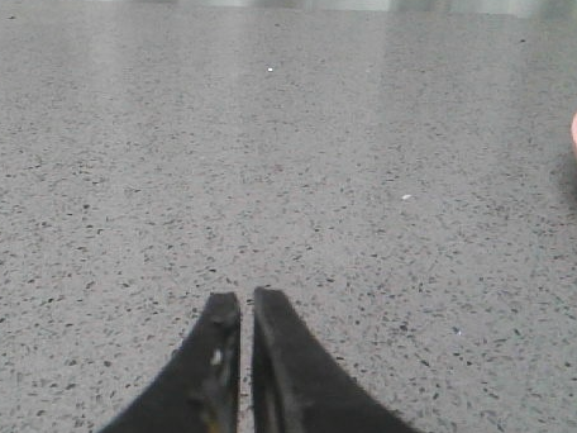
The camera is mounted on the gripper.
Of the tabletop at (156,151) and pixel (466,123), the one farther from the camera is pixel (466,123).
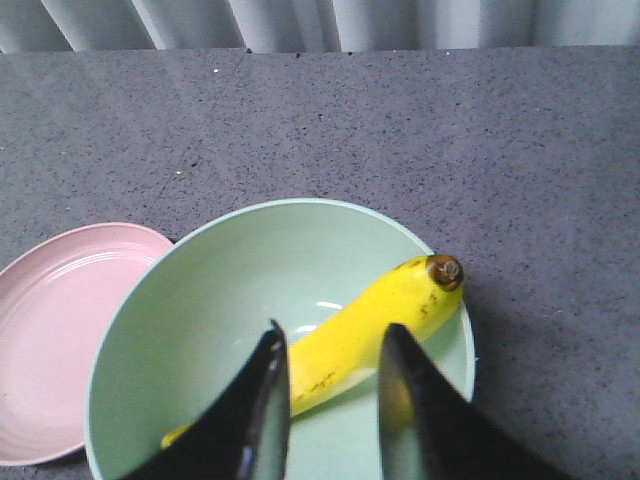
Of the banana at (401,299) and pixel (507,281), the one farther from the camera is pixel (507,281).
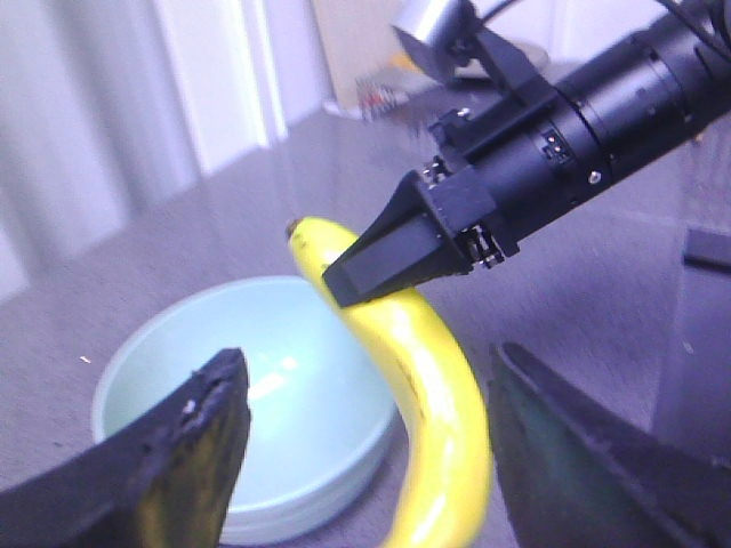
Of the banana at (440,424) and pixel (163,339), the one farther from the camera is pixel (163,339).
